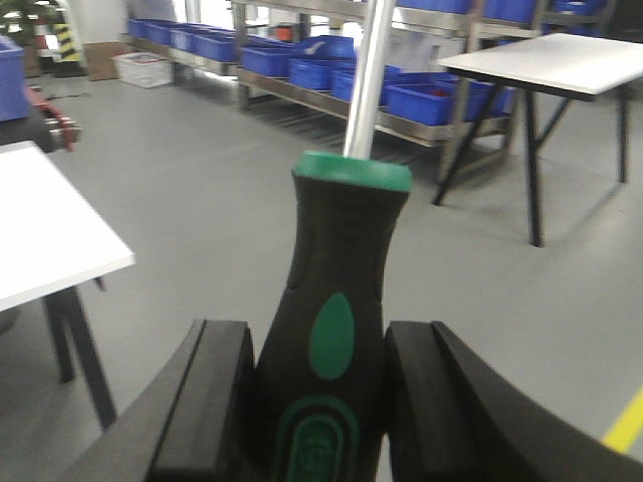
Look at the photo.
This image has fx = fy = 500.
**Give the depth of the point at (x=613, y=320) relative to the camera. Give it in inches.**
Roughly 69.7in

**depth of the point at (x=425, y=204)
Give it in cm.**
Roughly 254.6cm

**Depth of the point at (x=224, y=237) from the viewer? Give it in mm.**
Roughly 2257mm

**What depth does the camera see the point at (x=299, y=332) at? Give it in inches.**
Roughly 3.9in

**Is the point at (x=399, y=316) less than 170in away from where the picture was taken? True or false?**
True

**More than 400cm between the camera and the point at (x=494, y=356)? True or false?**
False

